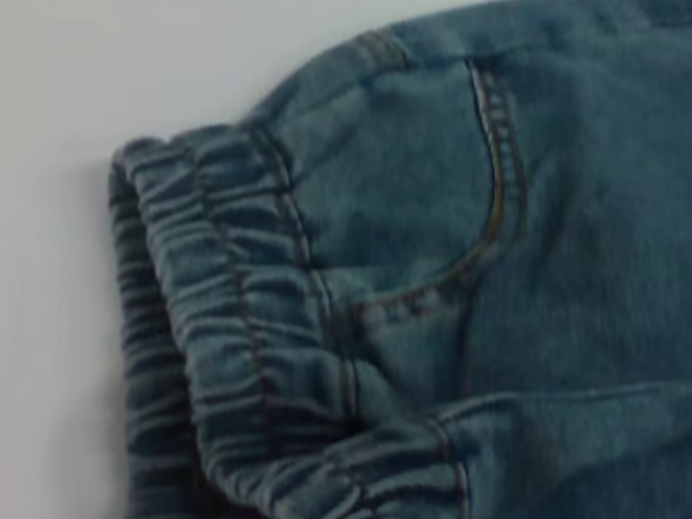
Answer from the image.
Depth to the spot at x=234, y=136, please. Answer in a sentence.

In camera coordinates, the spot at x=234, y=136 has a depth of 11.9 inches.

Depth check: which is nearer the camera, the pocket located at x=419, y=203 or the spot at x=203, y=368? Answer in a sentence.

Between the pocket located at x=419, y=203 and the spot at x=203, y=368, the one more in the foreground is the spot at x=203, y=368.

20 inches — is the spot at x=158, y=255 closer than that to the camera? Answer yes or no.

Yes

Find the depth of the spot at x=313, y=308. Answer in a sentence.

From the look of it, the spot at x=313, y=308 is 10.9 inches from the camera.

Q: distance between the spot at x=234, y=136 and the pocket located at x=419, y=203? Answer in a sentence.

A string stretched from the spot at x=234, y=136 to the pocket located at x=419, y=203 would measure 2.3 inches.

